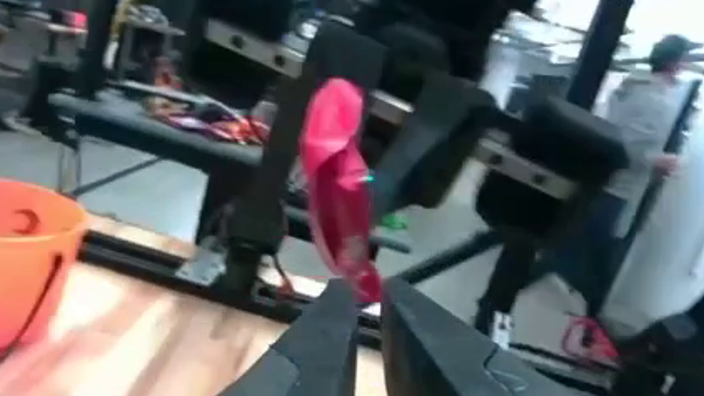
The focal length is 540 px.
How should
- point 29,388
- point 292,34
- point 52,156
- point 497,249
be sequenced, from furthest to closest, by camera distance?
point 52,156 → point 497,249 → point 29,388 → point 292,34

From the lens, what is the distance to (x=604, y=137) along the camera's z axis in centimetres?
22.0

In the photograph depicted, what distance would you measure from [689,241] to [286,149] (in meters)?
4.29

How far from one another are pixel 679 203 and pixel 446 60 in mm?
4567

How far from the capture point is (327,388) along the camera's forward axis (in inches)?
2.47

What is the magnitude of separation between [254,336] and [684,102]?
3.89 metres

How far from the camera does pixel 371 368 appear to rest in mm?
725

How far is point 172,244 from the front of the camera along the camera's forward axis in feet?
2.91

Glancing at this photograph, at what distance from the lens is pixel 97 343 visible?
587mm

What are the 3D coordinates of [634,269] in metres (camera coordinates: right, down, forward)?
(2.164, 0.554, 4.254)

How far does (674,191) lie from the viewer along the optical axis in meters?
4.15

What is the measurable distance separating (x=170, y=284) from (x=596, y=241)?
3.86 meters

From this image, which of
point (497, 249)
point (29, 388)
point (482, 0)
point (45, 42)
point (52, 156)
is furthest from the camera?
point (45, 42)

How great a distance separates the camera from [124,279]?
0.74 m

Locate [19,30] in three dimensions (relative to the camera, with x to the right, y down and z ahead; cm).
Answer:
(-301.5, -151.0, 470.8)

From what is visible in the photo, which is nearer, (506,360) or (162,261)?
(506,360)

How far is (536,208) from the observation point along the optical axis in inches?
9.67

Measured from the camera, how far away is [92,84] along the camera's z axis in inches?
44.60

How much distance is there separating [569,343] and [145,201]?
2713mm

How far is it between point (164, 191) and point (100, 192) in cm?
48.6

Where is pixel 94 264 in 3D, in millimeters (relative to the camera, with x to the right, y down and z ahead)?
(-374, 97, 758)

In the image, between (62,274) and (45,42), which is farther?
(45,42)

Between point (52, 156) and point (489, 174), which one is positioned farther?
point (52, 156)
